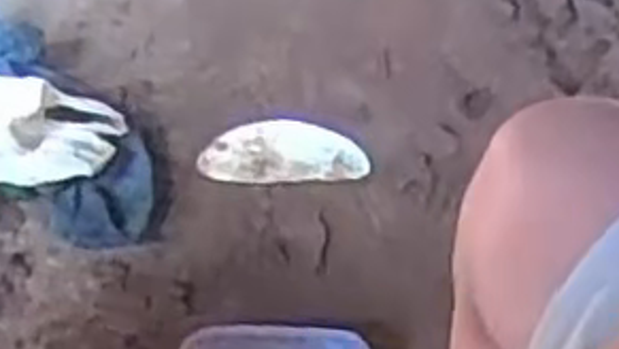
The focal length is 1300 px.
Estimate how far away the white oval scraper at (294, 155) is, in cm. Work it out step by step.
Opposite edges: (196, 164), (369, 159)
True span ≈ 14.6 cm
Span in the image = sqrt((369 - 196)^2 + (164 - 159)^2) = 173 px
Depth = focal length * true span / span in the image = 1300 * 14.6 / 173 = 109.7 cm
